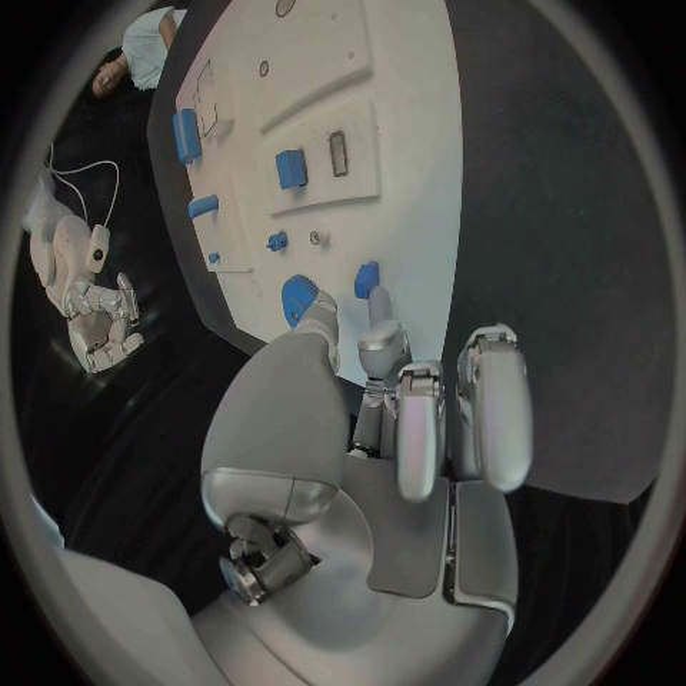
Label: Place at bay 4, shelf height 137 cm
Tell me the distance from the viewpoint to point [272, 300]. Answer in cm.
I'd say 25.0 centimetres.
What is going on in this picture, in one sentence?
A metallic robotic hand reaches over a white table holding blue parts and pale boards, with another robotic hand and part of a person visible off to the left.
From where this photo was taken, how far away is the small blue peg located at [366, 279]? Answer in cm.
Maybe 13.5 centimetres.
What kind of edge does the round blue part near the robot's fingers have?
Its edge is lined with teeth, like a gear.
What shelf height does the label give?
137 cm
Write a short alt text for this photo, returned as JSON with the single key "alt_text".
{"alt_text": "Wrist-camera view of a silver robotic hand reaching over a white table with blue parts on it"}
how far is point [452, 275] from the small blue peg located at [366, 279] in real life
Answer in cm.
roughly 6.0 centimetres
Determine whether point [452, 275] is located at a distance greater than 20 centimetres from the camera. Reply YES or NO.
NO
